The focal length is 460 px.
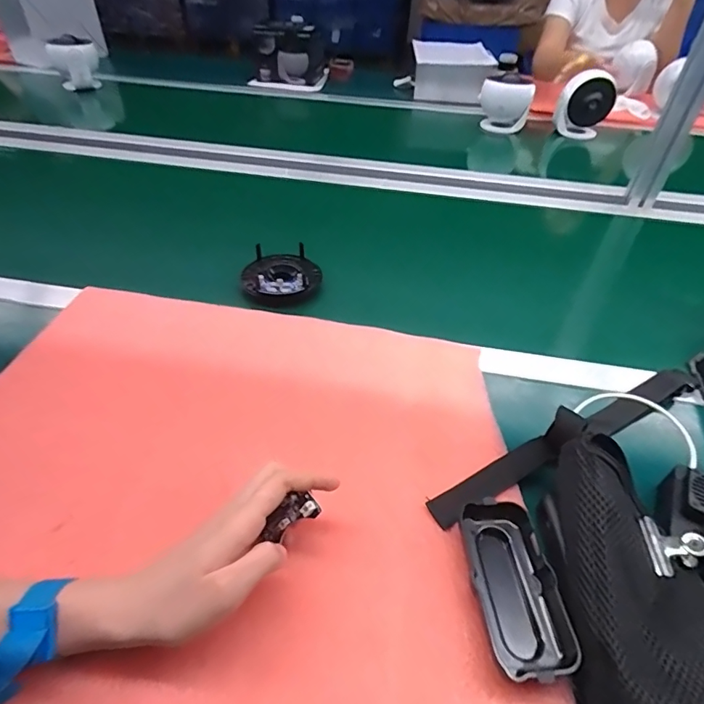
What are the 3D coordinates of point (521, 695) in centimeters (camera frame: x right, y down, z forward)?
(10.3, 20.9, 27.8)

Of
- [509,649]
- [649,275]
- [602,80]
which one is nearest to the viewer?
[509,649]

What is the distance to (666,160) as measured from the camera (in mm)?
756

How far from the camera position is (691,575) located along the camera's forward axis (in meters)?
0.320

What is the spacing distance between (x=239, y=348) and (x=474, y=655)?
1.130 feet

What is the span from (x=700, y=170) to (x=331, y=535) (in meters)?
1.566

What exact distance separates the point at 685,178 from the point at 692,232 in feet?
2.269

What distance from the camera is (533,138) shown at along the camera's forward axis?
3.973 feet

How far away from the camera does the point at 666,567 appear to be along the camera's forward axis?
308mm

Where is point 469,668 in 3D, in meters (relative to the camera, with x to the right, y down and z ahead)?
(0.074, 0.198, 0.287)

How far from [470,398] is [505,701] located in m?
0.244

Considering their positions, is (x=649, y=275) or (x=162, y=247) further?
(x=162, y=247)

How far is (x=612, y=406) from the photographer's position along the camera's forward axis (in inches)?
17.97

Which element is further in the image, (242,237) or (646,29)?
(646,29)

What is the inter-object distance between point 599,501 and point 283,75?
134.9 centimetres

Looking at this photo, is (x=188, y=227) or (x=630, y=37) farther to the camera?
(x=630, y=37)

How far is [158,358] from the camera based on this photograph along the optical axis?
1.566ft

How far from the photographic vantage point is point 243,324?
1.699 ft

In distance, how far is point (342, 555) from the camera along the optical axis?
333 mm

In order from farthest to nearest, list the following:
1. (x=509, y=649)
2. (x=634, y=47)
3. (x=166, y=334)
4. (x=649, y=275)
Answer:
(x=634, y=47), (x=649, y=275), (x=166, y=334), (x=509, y=649)

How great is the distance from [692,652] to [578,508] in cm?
9.4

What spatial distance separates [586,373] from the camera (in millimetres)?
500

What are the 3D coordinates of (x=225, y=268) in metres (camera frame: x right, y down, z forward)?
(-0.305, -0.202, 1.099)
